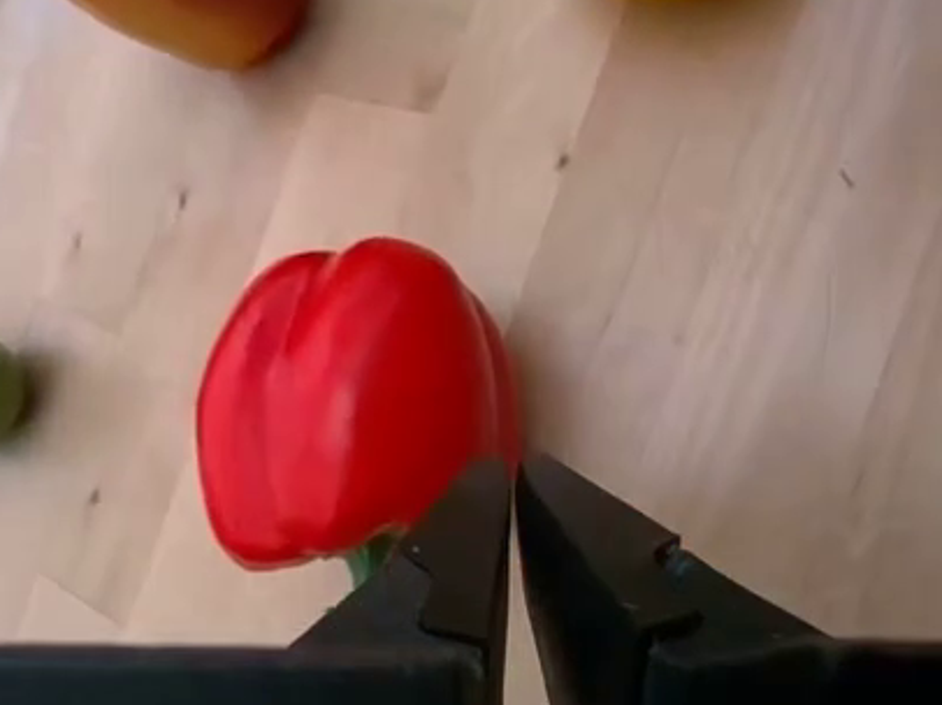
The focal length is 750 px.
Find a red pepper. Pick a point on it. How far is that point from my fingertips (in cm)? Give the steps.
Where the fingertips would meet: pixel (505, 499), depth ≈ 11.0 cm
Red pepper: pixel (360, 397), depth ≈ 15.7 cm
Forward = object depth - fingertip depth = 15.7 - 11.0 = 4.7 cm
Right of the fingertips ≈ -2.6 cm
Down from the fingertips ≈ -1.3 cm
Distance = sqrt(forward^2 + right^2 + down^2) = sqrt(4.7^2 + (-2.6)^2 + (-1.3)^2) = 5.5 cm
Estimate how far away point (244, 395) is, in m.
0.166
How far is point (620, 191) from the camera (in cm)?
21.1
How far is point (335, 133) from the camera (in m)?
0.250
